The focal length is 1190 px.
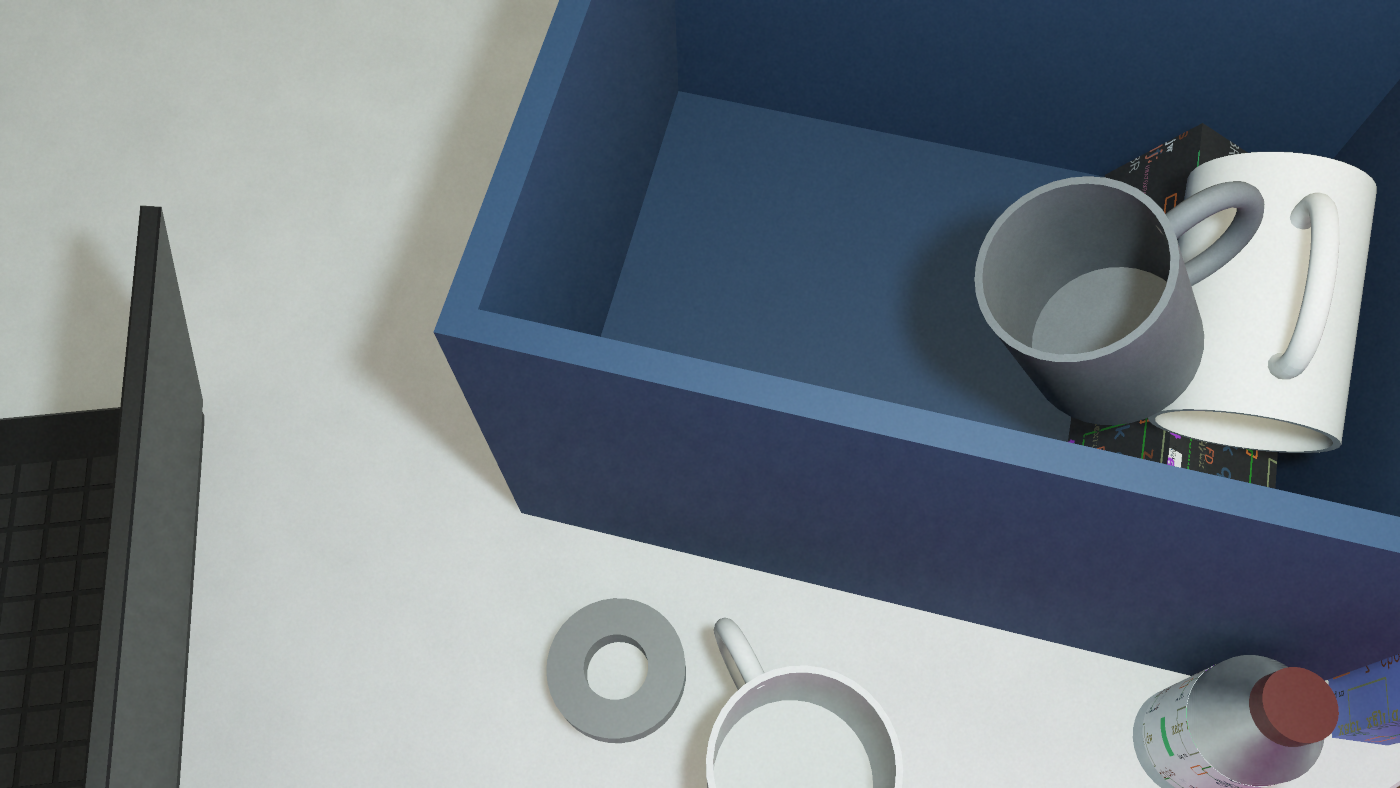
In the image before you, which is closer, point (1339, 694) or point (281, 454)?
point (1339, 694)

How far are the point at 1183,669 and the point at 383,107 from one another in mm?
564

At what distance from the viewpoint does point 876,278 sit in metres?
0.690

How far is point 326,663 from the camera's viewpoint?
1.993 ft

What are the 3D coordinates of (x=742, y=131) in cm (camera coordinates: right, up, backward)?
(2.6, 16.2, -73.1)

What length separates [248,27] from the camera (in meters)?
0.770

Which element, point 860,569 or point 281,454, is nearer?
point 860,569

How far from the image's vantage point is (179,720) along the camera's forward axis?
583mm

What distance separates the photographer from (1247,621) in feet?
1.651

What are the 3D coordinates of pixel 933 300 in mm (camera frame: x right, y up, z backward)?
(135, 54, -684)

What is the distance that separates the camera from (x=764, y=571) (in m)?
0.623

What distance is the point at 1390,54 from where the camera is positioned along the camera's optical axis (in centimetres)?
57.7

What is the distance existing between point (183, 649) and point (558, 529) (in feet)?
0.640

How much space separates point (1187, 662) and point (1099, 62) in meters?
0.313

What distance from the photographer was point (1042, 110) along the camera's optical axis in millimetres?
676

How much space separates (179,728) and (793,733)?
0.303m

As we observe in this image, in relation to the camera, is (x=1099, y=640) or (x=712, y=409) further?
(x=1099, y=640)
